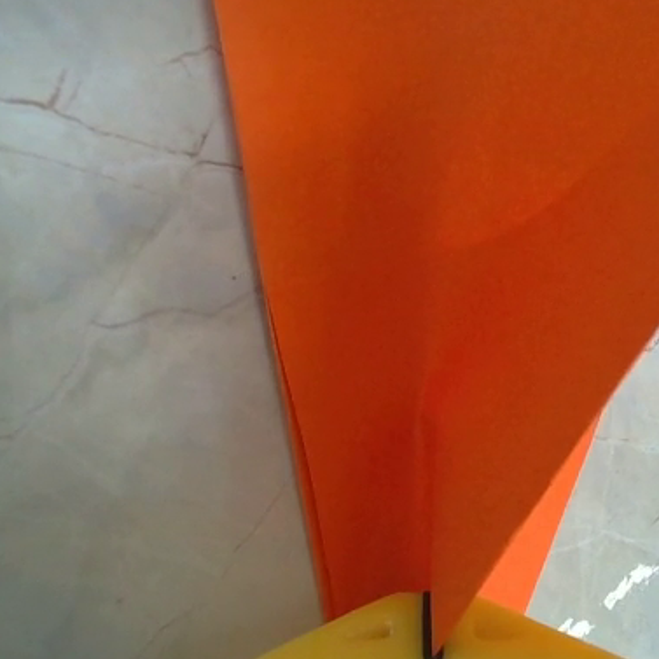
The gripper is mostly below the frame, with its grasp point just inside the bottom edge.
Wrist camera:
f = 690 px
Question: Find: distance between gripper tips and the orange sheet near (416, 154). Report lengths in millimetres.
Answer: 63 mm

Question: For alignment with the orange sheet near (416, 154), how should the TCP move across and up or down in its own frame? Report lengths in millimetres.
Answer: left 2 mm and up 59 mm

